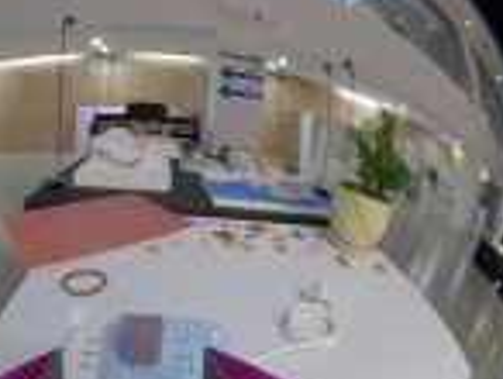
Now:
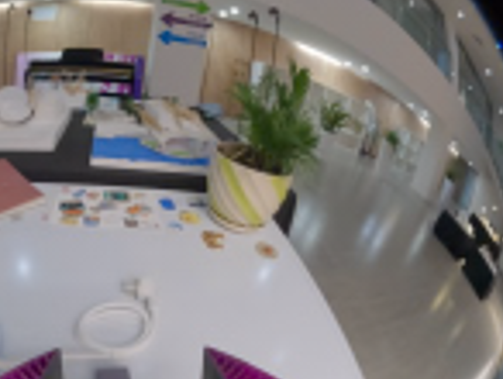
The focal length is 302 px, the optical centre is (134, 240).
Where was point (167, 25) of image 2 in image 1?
[226, 80]
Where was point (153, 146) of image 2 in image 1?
[263, 189]
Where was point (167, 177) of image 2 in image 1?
[285, 215]
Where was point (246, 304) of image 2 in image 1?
[384, 305]
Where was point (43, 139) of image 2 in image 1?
[158, 180]
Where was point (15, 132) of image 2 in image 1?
[127, 172]
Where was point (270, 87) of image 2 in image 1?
[369, 132]
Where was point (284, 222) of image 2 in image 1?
hidden
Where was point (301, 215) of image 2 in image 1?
hidden
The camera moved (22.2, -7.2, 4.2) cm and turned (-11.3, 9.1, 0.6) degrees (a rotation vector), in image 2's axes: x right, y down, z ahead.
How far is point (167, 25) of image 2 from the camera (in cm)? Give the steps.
In image 1: (226, 80)
Lens distortion: too large to triangulate
Estimated depth ~ 277.7 cm
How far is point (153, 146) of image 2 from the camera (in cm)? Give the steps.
In image 1: (263, 189)
Lens distortion: too large to triangulate
Estimated depth ~ 92.5 cm
